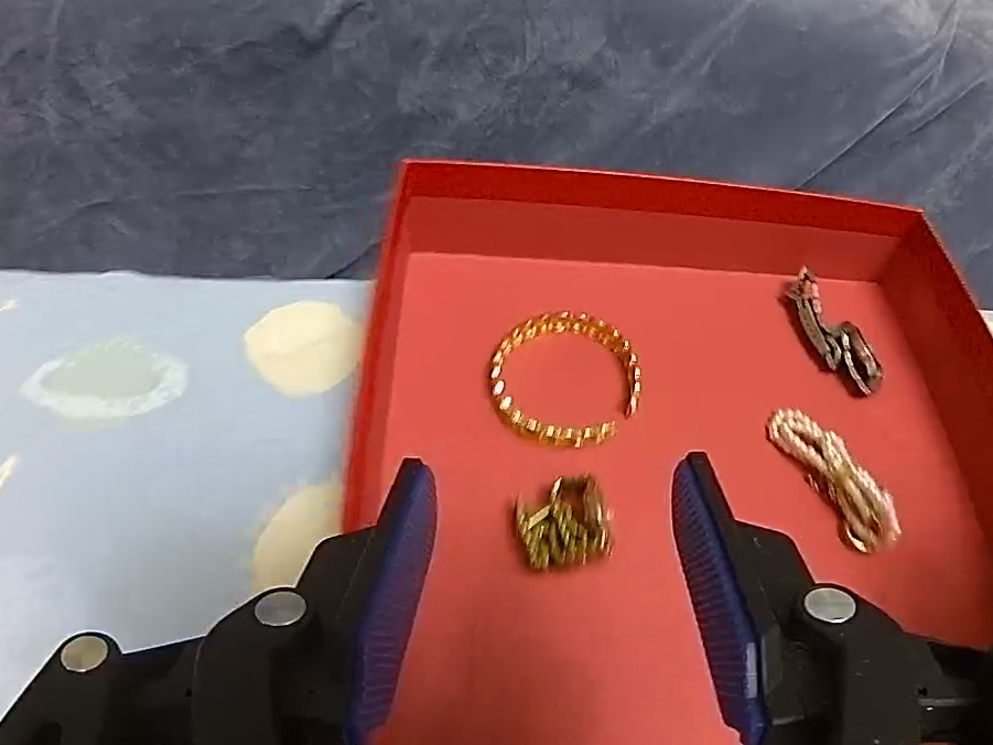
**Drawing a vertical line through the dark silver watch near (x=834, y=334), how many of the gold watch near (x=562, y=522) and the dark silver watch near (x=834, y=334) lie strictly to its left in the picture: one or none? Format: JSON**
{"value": "one"}

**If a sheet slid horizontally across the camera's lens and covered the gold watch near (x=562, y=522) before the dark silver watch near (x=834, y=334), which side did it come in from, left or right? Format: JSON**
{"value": "left"}

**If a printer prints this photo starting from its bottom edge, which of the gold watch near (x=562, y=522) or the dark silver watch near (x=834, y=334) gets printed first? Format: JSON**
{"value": "the gold watch"}

